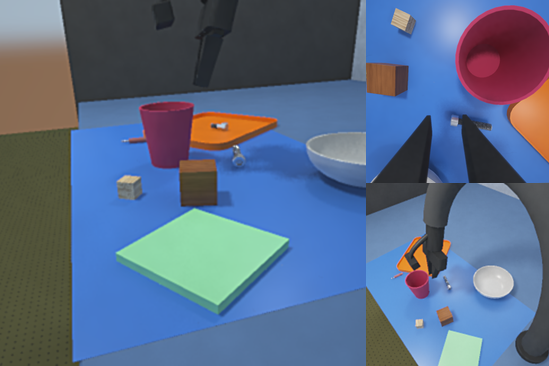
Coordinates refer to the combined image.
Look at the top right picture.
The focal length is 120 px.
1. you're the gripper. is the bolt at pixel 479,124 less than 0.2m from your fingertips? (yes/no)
yes
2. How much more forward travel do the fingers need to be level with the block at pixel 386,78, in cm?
8.8cm.
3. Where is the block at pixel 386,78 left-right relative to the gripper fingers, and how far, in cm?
Roughly 8.0cm to the left for the block at pixel 386,78.
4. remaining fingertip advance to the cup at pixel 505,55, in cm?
9.9cm.
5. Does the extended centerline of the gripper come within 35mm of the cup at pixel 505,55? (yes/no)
no
